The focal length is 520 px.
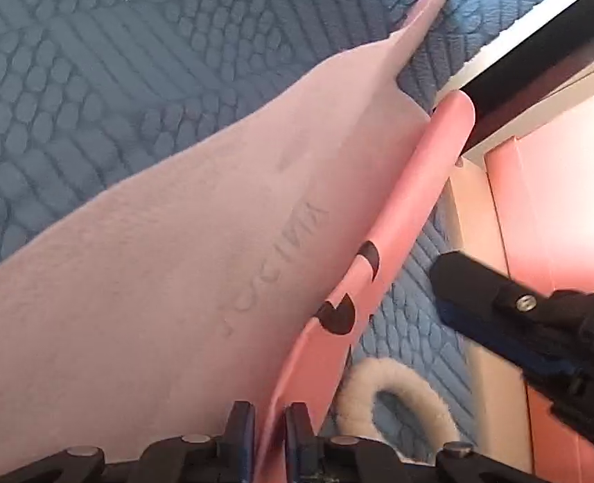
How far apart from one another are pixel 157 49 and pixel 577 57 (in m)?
0.253

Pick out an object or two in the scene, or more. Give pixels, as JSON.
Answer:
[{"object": "shopping bag", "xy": [76, 248]}, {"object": "white rope handle", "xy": [399, 407]}]

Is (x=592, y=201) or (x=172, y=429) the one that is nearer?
(x=172, y=429)

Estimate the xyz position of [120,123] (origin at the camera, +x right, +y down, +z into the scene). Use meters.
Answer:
(-0.066, -0.046, 0.189)

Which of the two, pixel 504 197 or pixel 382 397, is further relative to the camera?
pixel 504 197

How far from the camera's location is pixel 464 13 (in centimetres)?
24.6

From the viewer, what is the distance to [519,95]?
12.75 inches

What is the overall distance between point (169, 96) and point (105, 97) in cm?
2.9

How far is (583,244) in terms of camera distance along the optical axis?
1.016 ft

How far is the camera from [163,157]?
0.194 m

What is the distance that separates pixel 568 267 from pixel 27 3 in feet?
1.106

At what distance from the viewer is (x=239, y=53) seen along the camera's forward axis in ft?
0.797

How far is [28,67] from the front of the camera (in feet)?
0.561

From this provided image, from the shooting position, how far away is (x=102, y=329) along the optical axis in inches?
5.95

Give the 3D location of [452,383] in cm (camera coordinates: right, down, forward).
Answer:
(8.2, 7.2, 25.8)

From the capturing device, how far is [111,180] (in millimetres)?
176

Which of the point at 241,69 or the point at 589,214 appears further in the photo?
the point at 589,214

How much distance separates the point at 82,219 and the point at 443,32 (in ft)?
0.666
